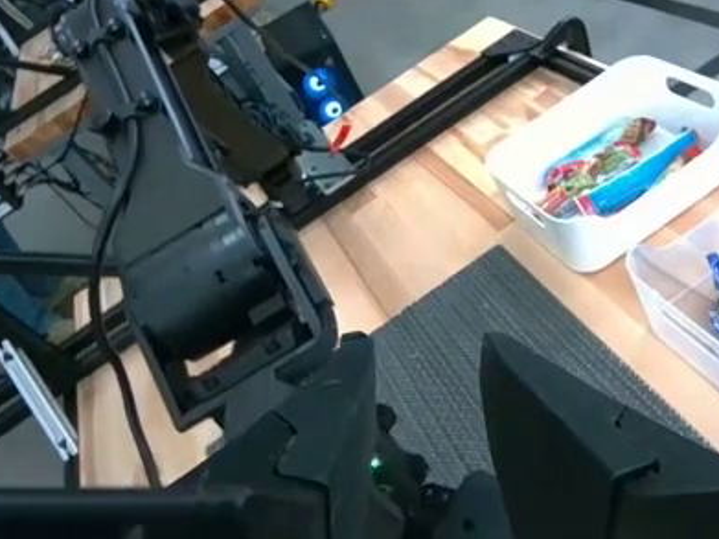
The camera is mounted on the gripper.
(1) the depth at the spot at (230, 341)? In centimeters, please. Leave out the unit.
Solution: 27.4
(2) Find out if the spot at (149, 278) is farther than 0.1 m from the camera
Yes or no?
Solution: yes
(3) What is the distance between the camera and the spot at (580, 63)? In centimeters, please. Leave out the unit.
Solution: 71.3
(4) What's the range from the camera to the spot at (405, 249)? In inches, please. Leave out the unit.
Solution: 25.9
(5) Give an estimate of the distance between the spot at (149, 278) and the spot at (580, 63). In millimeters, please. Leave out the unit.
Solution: 631
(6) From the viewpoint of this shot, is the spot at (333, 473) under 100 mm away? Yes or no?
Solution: yes
